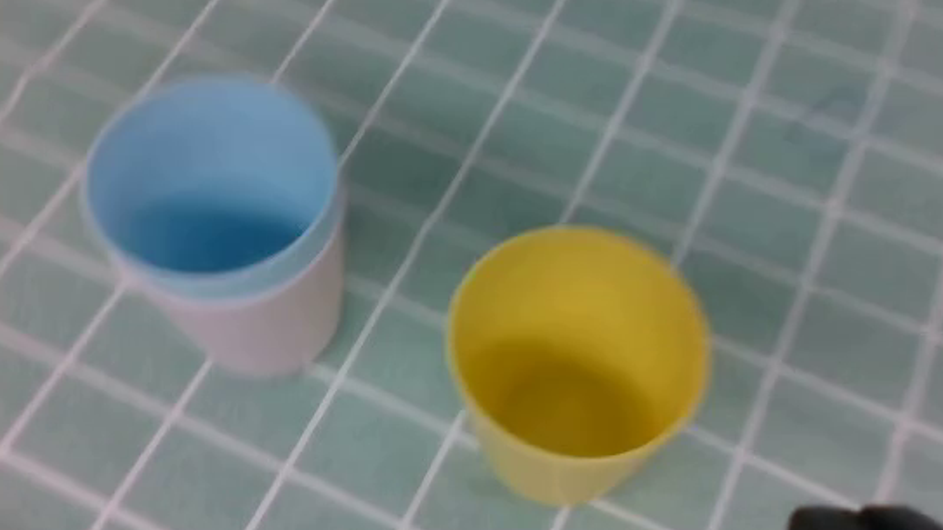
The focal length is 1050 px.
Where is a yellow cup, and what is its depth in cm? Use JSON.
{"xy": [579, 362], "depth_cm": 37.9}
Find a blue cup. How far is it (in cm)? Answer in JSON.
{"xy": [214, 200], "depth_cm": 35.4}
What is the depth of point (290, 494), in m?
0.37
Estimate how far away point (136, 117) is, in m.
0.32
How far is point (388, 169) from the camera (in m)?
0.44
